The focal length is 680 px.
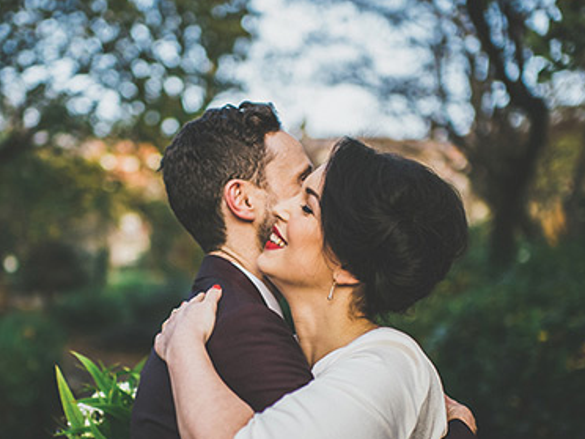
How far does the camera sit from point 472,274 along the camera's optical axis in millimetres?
11783

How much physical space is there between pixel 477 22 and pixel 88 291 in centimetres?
1613

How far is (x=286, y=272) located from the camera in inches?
73.3

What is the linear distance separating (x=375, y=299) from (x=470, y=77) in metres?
11.3

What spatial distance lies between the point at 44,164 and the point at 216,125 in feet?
34.9

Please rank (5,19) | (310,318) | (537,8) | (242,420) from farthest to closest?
(5,19) > (537,8) > (310,318) > (242,420)

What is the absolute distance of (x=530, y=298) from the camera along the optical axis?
22.2 feet

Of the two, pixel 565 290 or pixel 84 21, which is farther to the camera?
pixel 84 21

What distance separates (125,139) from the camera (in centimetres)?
1035

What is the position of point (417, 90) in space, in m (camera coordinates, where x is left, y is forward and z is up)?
(-2.36, 13.40, 2.45)

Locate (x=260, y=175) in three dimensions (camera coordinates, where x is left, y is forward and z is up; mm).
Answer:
(100, 2068, 133)

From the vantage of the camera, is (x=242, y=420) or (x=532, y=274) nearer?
(x=242, y=420)

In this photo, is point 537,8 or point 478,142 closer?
point 537,8

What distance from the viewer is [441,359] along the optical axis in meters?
7.26

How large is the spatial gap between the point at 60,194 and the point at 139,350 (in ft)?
19.8

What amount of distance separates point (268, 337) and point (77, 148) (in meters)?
10.2

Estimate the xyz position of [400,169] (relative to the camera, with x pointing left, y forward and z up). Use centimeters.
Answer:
(-27, 178, 13)

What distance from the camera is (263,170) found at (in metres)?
2.07

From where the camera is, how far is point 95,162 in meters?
11.6

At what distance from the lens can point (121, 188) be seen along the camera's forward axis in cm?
1232

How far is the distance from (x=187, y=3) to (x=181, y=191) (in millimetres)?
5524

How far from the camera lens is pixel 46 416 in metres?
8.00

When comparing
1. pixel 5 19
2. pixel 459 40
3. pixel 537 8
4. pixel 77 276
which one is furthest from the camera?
pixel 77 276
